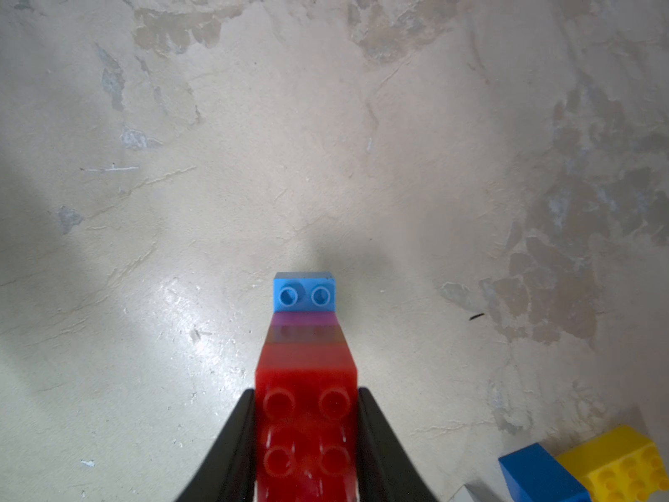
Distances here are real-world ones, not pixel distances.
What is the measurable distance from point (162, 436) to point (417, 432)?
189mm

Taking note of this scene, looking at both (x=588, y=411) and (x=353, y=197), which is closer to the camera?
(x=353, y=197)

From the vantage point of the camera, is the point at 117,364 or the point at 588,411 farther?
the point at 588,411

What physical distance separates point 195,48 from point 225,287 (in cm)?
15.3

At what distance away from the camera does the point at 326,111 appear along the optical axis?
194mm

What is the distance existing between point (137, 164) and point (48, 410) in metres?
0.181

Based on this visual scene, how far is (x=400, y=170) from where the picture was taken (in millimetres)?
203

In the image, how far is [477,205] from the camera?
210 mm

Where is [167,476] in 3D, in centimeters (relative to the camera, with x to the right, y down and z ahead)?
(-12.6, 15.8, 20.1)

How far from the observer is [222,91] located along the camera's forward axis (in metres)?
0.185

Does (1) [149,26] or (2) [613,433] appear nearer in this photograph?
(1) [149,26]

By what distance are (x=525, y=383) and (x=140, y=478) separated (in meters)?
0.294

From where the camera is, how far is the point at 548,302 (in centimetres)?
22.1

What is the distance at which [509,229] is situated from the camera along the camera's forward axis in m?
0.214

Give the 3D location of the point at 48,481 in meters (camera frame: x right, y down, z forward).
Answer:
(-0.213, 0.160, 0.191)

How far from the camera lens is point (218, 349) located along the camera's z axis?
198 mm

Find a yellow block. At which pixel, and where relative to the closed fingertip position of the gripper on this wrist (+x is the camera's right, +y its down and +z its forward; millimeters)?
(619, 464), offset (202, 87, 119)

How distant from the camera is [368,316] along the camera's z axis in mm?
208
